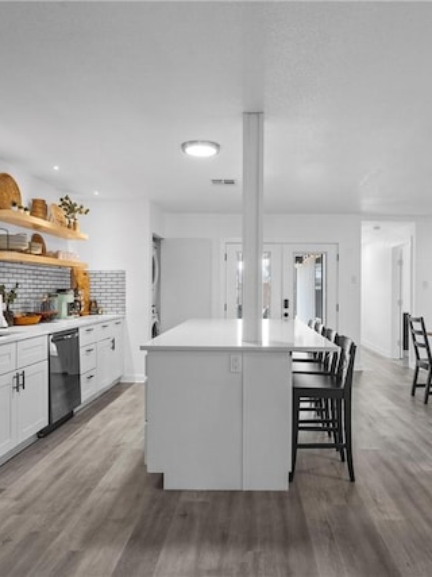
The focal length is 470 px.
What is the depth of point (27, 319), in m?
4.35
